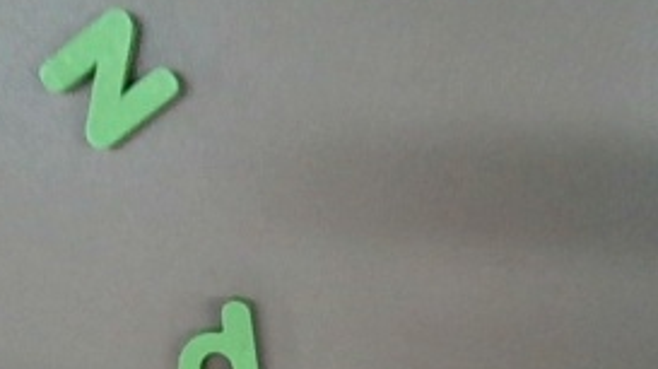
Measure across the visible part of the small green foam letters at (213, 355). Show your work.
Physical size ≈ 2.4 cm
Edge pixels: (180, 360), (257, 350)
Size in pixels = √((257 − 180)² + (360 − 350)²) = 78 px
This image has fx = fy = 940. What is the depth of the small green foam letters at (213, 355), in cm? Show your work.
Distance = focal length × physical size / size in pixels = 940 × 2.4 / 78 = 28.9 cm
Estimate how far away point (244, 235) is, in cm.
28.2
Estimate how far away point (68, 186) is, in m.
0.279
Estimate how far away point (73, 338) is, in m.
0.290
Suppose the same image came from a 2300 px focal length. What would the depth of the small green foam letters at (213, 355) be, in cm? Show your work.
Distance = focal length × physical size / size in pixels = 2300 × 2.4 / 78 = 70.8 cm
